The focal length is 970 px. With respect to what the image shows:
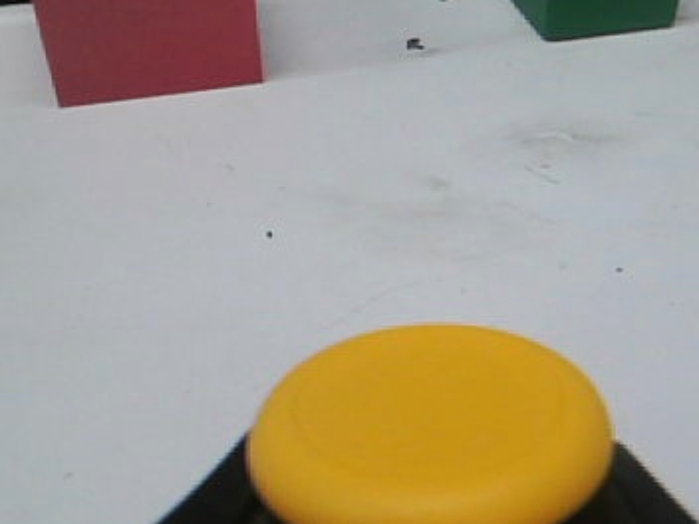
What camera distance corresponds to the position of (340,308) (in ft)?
0.75

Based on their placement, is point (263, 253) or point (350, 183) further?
point (350, 183)

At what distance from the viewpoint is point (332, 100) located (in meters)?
0.30

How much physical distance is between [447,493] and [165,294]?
0.15 m

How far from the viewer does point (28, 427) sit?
204 millimetres

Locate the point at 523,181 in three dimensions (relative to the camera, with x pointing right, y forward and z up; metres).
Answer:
(0.048, 0.268, 0.022)

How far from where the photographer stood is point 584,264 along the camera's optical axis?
0.788 feet

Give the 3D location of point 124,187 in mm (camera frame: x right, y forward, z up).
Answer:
(-59, 268, 20)

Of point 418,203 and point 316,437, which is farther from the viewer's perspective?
point 418,203

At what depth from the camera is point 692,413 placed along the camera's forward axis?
202 mm

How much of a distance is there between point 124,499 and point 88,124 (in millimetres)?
136

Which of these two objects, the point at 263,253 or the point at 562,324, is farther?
the point at 263,253

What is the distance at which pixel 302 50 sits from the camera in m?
0.32

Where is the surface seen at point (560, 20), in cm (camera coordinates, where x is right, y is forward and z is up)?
(7.1, 32.4, 8.1)

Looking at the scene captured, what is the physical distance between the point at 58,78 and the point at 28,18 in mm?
59

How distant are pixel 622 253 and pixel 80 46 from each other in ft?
0.53

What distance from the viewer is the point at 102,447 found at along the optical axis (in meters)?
0.20

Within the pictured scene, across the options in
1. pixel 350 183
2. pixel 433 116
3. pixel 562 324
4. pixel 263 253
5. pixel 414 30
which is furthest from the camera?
pixel 414 30

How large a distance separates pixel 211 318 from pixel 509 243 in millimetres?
77

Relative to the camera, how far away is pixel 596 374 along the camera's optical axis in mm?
211

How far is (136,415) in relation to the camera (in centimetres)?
20.6

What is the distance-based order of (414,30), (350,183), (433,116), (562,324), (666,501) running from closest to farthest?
1. (666,501)
2. (562,324)
3. (350,183)
4. (433,116)
5. (414,30)

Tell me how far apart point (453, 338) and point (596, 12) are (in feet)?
0.80
